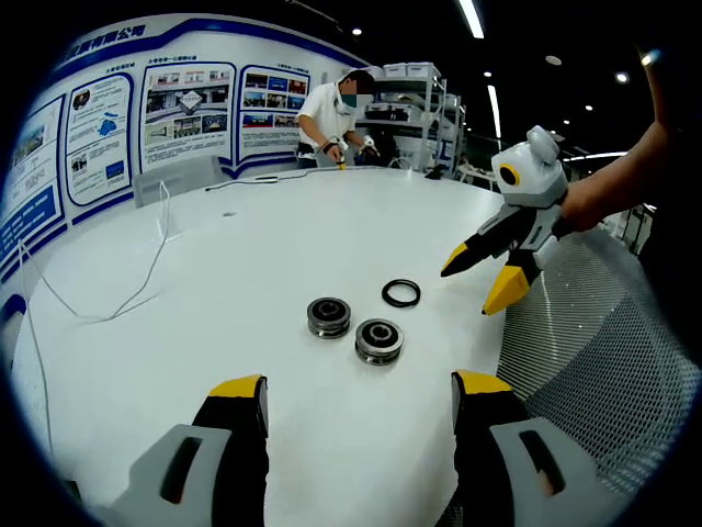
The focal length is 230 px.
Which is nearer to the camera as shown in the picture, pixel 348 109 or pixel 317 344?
pixel 317 344

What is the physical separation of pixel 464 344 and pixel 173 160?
2324 mm

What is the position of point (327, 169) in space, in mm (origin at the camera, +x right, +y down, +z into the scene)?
(-188, -639, 1370)

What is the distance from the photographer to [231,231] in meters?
0.418

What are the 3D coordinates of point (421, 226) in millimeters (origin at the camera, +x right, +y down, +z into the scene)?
(146, -99, 506)

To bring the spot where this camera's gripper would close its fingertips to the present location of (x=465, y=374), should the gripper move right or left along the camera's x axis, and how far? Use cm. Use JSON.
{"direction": "right", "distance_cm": 5.0}

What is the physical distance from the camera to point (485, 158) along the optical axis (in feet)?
15.192

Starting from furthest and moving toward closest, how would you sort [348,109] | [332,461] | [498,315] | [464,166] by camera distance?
[464,166] → [348,109] → [498,315] → [332,461]

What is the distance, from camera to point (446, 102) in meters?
2.691

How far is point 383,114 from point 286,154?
122.7 cm

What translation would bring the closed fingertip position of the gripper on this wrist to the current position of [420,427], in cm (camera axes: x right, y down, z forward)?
(4.3, 5.6, 2.1)

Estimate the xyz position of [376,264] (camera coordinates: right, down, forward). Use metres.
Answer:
(0.029, -0.009, 0.340)

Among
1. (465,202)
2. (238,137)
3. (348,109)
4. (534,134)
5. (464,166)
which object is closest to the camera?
(534,134)

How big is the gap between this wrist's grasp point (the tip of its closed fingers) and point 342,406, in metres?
0.057

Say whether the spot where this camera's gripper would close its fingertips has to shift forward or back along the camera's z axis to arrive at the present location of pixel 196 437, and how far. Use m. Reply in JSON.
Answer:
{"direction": "back", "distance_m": 0.068}

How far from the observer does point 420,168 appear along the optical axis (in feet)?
8.008

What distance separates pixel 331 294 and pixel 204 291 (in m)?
0.165

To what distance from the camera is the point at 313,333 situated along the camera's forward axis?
0.213 metres

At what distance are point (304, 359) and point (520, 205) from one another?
278 mm

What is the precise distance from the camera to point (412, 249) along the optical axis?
0.395m

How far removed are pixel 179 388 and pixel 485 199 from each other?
128.7cm

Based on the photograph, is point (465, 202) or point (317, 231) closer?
point (317, 231)

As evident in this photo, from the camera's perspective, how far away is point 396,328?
0.655 feet

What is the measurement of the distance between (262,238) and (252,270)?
0.114m

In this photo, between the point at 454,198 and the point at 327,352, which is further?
the point at 454,198

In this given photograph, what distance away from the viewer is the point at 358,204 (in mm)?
630

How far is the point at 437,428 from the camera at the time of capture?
134 mm
